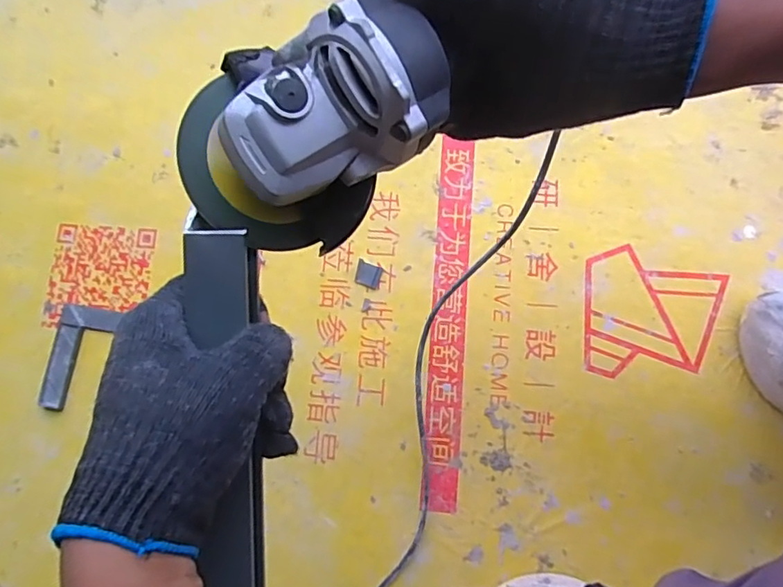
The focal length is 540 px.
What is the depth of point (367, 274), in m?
0.72
